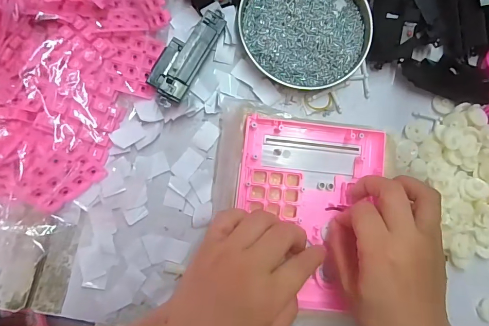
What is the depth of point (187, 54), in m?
0.32
